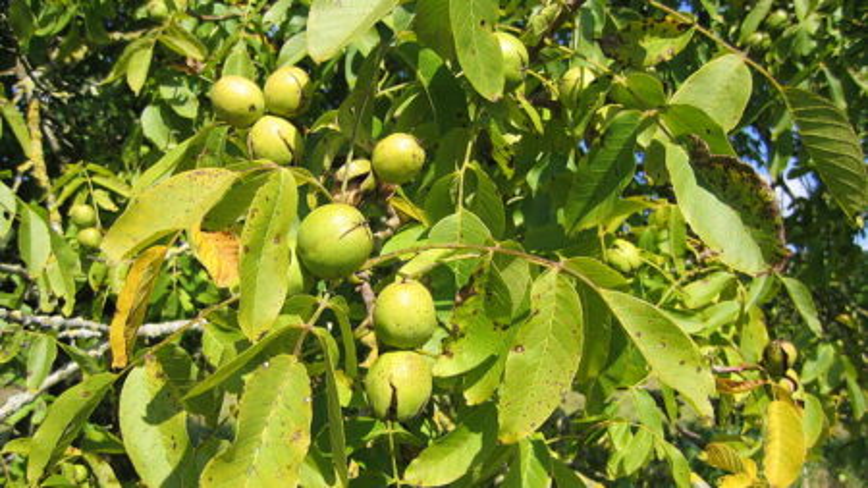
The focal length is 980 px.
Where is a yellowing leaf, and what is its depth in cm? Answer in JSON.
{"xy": [166, 209], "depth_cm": 58.7}
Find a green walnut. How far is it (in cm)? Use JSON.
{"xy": [334, 240], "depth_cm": 62.5}
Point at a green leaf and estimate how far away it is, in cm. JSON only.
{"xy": [541, 357], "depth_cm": 59.8}
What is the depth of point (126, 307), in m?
0.588
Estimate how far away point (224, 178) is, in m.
0.599
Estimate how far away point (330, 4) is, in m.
0.606
